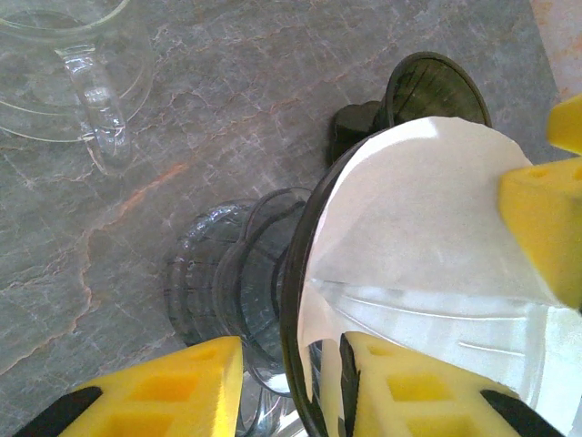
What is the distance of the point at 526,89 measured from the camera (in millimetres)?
456

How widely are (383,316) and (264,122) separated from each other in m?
0.183

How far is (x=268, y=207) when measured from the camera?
0.155m

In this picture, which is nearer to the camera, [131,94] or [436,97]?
[131,94]

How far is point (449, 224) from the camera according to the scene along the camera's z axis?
0.120m

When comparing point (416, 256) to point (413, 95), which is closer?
point (416, 256)

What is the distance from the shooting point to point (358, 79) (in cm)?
32.7

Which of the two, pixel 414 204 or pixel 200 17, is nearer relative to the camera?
pixel 414 204

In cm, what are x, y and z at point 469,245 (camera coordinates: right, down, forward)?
(6.3, 0.9, 12.3)

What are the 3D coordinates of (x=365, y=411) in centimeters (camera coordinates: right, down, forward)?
(1.4, 3.5, 6.5)

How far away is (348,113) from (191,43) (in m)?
0.135

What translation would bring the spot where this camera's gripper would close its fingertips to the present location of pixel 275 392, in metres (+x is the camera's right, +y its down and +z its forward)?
(-0.006, 0.040, 0.059)

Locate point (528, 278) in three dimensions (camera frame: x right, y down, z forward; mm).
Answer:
(82, 20, 120)

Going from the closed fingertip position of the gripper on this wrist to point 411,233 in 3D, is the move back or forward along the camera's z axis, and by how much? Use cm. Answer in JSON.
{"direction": "forward", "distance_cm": 3.1}

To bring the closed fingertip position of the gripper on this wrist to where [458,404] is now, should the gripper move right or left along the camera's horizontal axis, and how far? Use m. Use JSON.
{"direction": "right", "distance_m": 0.027}

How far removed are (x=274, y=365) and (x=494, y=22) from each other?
49.9 centimetres

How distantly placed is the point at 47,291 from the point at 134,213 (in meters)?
0.064

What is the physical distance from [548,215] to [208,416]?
94 mm

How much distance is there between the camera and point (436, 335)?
13.5 cm

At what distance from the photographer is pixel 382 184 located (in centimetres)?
10.1

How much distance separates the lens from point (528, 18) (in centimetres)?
48.1

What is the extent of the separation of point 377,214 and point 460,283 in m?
0.046

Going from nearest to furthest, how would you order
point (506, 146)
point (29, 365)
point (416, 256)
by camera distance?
point (506, 146), point (416, 256), point (29, 365)

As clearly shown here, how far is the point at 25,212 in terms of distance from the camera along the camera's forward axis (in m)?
0.200

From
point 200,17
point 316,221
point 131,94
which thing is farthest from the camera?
point 200,17

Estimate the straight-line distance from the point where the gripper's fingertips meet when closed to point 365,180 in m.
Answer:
0.049

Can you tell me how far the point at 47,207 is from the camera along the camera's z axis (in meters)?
0.205
